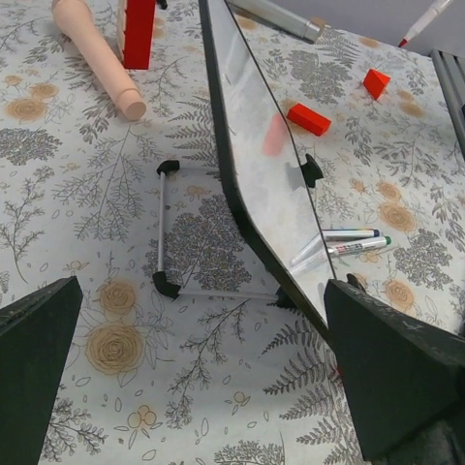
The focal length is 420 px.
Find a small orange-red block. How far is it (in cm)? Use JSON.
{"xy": [301, 115], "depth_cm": 51.7}
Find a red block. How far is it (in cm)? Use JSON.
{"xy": [141, 21], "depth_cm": 48.9}
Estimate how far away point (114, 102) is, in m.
0.461
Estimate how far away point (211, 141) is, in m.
0.466
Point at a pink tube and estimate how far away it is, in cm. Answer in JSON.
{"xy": [125, 91], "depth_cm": 44.9}
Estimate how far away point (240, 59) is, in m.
0.309
